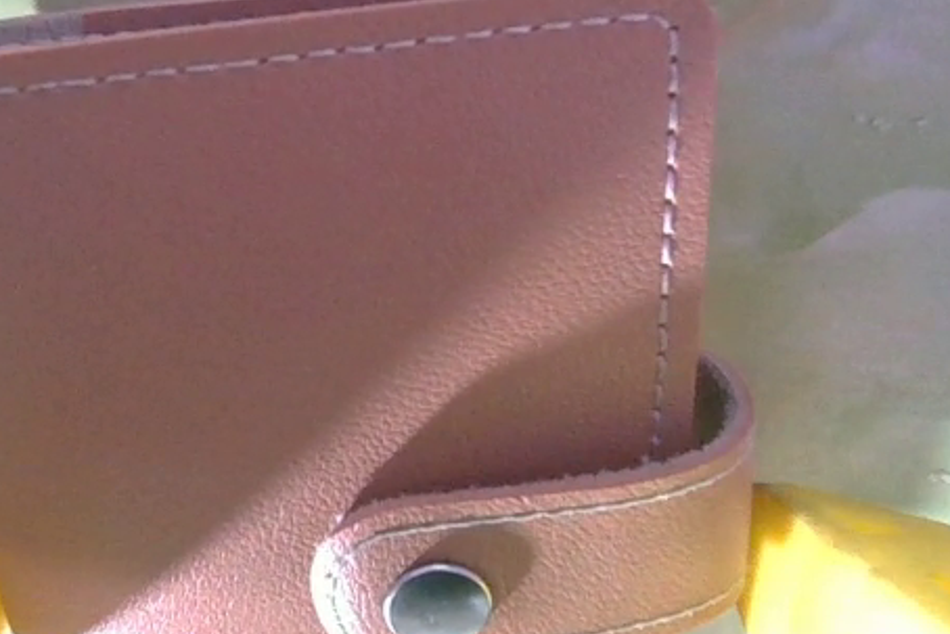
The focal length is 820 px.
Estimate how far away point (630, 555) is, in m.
0.08
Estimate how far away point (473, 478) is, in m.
0.08
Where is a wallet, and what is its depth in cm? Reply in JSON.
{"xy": [300, 291], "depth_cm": 6.9}
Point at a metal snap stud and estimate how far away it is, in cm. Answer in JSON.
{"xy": [440, 605], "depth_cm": 7.7}
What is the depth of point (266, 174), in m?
0.07
